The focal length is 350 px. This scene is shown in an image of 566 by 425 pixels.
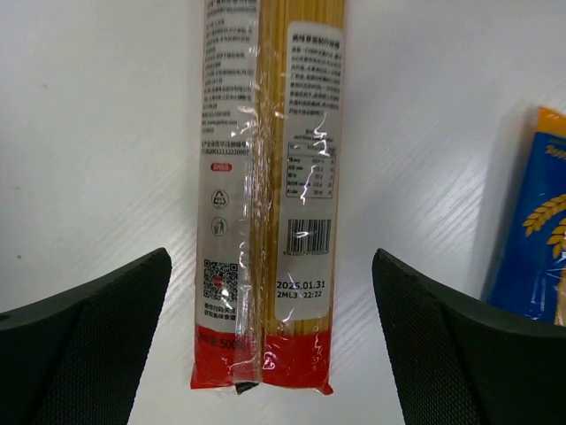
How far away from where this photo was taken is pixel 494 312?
0.083m

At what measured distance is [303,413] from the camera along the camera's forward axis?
233 mm

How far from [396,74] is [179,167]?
14.9 centimetres

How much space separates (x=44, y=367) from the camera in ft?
0.240

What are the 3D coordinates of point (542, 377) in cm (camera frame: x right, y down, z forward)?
(4.1, 2.6, 5.4)

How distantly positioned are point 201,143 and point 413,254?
0.152 metres

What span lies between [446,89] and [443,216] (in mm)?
82

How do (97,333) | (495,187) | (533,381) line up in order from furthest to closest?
1. (495,187)
2. (97,333)
3. (533,381)

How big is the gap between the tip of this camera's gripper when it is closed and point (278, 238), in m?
0.042

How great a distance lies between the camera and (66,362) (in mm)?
81

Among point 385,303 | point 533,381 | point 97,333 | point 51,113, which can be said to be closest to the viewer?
point 533,381

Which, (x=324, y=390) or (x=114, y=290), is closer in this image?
(x=114, y=290)

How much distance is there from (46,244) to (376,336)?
0.219 metres

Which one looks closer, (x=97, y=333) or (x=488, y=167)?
(x=97, y=333)

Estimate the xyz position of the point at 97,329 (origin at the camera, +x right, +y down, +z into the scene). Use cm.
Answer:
(-5.0, 3.1, 9.4)

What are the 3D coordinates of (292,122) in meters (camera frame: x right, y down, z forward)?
(0.005, -0.050, 0.187)

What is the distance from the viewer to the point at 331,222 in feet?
0.656

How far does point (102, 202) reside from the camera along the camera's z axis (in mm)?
214

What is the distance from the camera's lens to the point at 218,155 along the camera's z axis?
0.626 ft

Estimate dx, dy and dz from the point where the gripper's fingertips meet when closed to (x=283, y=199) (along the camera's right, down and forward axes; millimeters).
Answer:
(6, -25, 40)

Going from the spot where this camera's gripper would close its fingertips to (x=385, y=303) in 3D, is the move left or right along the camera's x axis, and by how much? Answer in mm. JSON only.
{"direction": "right", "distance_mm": 45}

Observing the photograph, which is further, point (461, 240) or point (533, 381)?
point (461, 240)

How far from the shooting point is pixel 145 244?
218 mm

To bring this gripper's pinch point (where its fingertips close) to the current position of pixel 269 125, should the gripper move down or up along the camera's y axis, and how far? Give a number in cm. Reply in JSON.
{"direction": "up", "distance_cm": 6.5}

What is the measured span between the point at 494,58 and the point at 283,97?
147mm

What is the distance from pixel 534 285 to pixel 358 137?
138 mm

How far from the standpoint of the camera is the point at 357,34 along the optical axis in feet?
0.709
